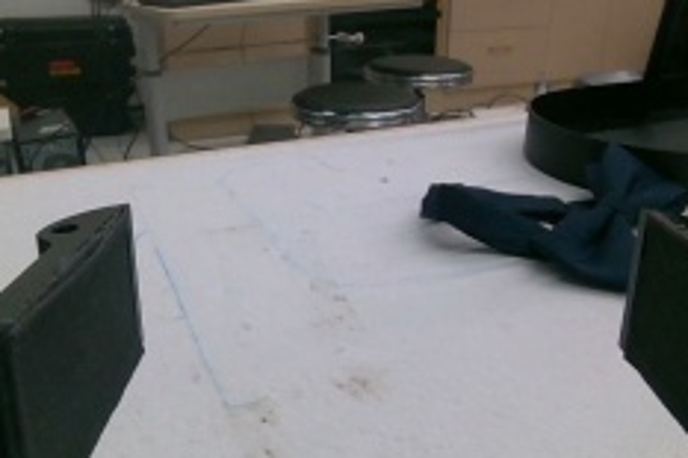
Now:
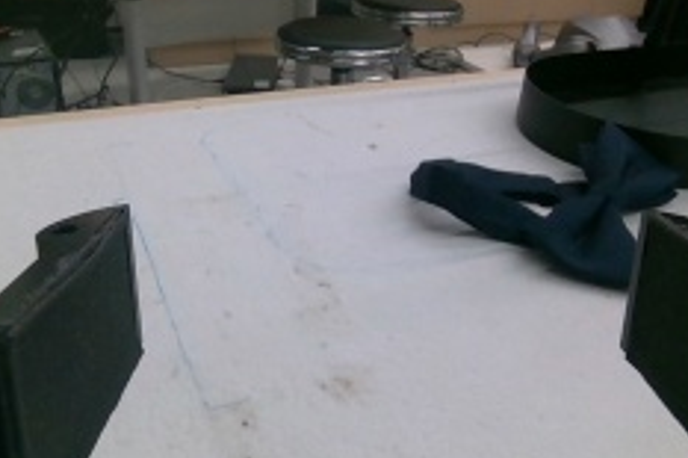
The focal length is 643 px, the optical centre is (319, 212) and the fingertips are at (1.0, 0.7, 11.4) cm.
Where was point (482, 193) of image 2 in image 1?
[491, 211]
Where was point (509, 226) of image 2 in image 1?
[518, 239]
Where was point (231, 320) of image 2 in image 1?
[250, 331]
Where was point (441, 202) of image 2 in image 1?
[451, 220]
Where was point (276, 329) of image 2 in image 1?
[293, 337]
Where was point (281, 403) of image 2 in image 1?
[300, 401]
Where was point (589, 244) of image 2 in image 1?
[598, 252]
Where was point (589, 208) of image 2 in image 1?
[596, 219]
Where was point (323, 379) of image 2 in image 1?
[340, 379]
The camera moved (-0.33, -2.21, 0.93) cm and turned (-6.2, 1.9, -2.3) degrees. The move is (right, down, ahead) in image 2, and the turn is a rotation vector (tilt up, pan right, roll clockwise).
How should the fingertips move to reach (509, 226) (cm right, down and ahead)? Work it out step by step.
In image 1: (518, 239)
Lens distortion: small
With the camera's turn undone = (518, 239) rotated by (6.2, -1.9, 2.3) degrees = (495, 177)
Shift in y = 177 - 226 = -49 px
Pixels from centre = 177 - 212 = -35 px
Depth = (focal length * move down - pixels from centre * move ahead) / shift = (643 * (-2.21) - (-35) * 0.93) / (-49) = (-1421.03 - (-32.55)) / (-49) = -1388.48 / (-49) = 28.3 cm
Right of the camera = (x - centre x) * depth / focal length = (509 - 319) * 28.3 / 643 = 8.4 cm
Down from the camera = (y - centre y) * depth / focal length = (226 - 212) * 28.3 / 643 = 0.6 cm
From the fingertips = (right, down, depth) - fingertips = (8.4, 0.6, 28.3) - (1.0, 0.7, 11.4) = (7.4, -0.1, 16.9) cm
Between the fingers? no
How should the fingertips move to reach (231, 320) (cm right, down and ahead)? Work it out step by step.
In image 1: (250, 331)
Lens distortion: small
With the camera's turn undone = (250, 331) rotated by (6.2, -1.9, 2.3) degrees = (226, 257)
Shift in y = 257 - 320 = -63 px
Pixels from centre = 257 - 212 = 45 px
Depth = (focal length * move down - pixels from centre * move ahead) / shift = (643 * (-2.21) - 45 * 0.93) / (-63) = (-1421.03 - 41.85) / (-63) = -1462.88 / (-63) = 23.2 cm
Right of the camera = (x - centre x) * depth / focal length = (231 - 319) * 23.2 / 643 = -3.2 cm
Down from the camera = (y - centre y) * depth / focal length = (320 - 212) * 23.2 / 643 = 3.9 cm
From the fingertips = (right, down, depth) - fingertips = (-3.2, 3.9, 23.2) - (1.0, 0.7, 11.4) = (-4.2, 3.2, 11.8) cm
Between the fingers? no
